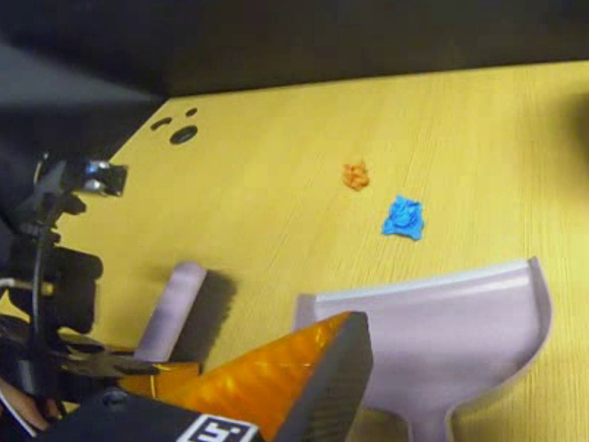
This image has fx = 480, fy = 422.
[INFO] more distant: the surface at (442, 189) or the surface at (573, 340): the surface at (442, 189)
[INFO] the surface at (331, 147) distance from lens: 56.4 centimetres
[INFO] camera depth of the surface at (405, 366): 31.8 centimetres
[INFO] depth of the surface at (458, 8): 50.0 centimetres
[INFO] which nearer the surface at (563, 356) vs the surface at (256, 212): the surface at (563, 356)
